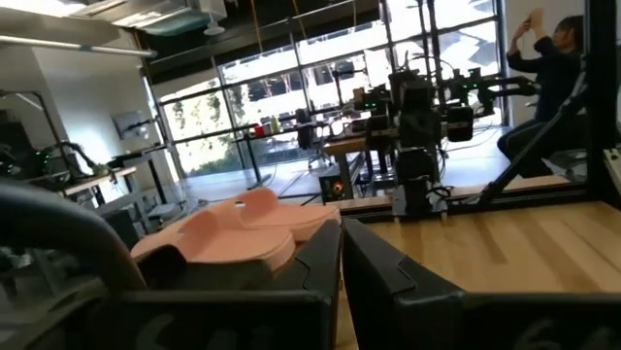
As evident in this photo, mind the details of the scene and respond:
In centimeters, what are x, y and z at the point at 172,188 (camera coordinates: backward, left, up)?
(-473.8, 212.5, -15.2)

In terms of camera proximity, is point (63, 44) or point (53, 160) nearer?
point (53, 160)

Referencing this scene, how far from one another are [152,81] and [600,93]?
557.8 cm

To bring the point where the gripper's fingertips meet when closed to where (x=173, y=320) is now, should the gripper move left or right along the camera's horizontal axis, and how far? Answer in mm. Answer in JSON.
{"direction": "left", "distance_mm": 26}

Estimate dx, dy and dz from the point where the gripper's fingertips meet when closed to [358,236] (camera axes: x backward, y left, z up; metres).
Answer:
(0.021, -0.003, 0.003)

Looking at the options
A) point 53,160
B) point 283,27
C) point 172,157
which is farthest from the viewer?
point 172,157

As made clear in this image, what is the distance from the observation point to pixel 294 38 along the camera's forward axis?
4.549 meters

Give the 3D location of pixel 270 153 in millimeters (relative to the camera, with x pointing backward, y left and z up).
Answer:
(-5046, 680, 399)

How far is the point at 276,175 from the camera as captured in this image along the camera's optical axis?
5.074 metres

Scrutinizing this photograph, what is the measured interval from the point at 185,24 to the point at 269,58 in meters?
1.347

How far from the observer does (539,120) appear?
7.328 feet

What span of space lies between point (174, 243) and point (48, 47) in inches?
182.18

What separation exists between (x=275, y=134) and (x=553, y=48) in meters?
3.522

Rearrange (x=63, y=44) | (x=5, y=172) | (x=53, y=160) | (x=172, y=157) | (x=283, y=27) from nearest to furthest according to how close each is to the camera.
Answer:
1. (x=5, y=172)
2. (x=53, y=160)
3. (x=63, y=44)
4. (x=283, y=27)
5. (x=172, y=157)

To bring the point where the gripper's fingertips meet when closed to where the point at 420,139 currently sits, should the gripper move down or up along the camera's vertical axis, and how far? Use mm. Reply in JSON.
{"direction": "up", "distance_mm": 86}

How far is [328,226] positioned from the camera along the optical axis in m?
0.097

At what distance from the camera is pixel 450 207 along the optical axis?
74.0 cm

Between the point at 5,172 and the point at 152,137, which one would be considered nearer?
the point at 5,172

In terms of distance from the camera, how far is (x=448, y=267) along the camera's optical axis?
0.549 meters

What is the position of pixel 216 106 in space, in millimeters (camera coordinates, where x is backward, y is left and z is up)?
(-4966, 1517, 1131)

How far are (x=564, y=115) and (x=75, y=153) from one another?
4208 mm

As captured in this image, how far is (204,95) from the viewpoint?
4.957 metres

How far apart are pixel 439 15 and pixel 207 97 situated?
3.524 metres

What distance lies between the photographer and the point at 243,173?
5228mm

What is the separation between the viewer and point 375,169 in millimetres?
3477

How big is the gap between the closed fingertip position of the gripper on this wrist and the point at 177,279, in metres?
0.296

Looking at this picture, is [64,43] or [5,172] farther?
[64,43]
